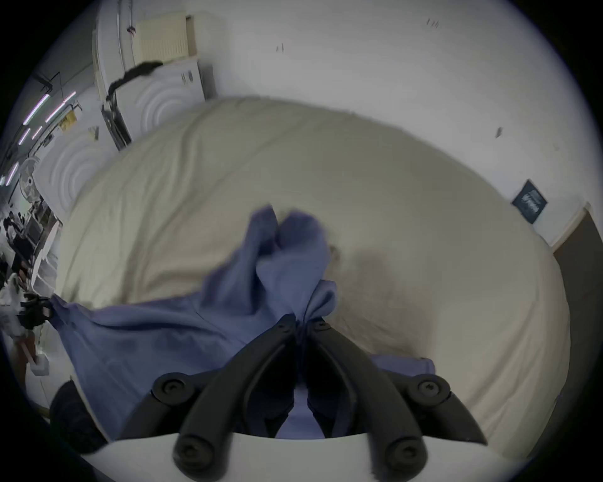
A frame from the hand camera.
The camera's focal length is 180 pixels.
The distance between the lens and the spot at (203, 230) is 8.1 inches.
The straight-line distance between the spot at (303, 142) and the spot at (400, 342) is 14.9 inches.
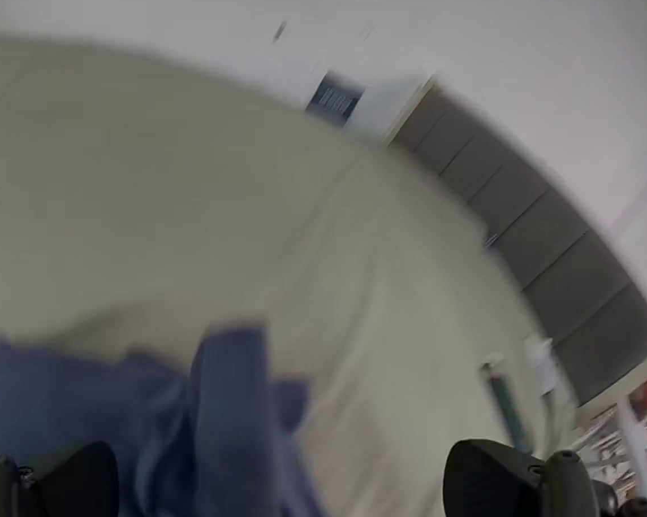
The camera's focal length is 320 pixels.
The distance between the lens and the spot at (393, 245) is 21.6 inches.
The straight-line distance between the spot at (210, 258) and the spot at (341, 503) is 9.7 inches.
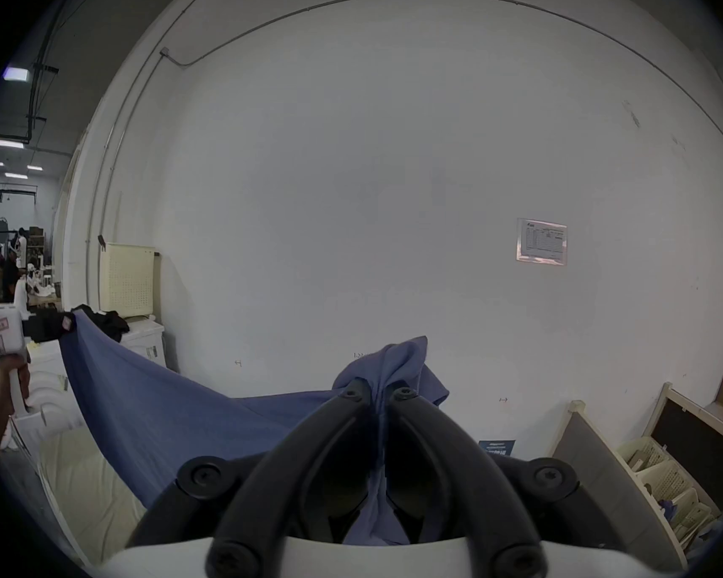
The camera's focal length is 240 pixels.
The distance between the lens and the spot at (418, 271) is 33.4 inches.
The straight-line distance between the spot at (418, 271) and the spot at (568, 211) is 26.0 inches.
